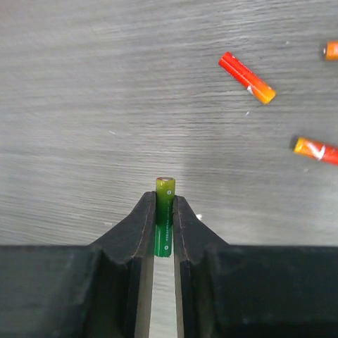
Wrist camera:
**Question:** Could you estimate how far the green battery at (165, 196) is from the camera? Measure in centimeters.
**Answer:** About 14.0 cm.

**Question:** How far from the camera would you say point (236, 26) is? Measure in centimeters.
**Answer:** It's roughly 18.1 cm from the lens.

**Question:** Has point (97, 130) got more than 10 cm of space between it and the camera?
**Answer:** yes

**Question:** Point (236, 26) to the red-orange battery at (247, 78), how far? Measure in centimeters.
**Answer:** It comes to 3.8 cm.

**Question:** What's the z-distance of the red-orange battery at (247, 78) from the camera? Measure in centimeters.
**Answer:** Around 17.4 cm.

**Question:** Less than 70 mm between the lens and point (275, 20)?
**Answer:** no

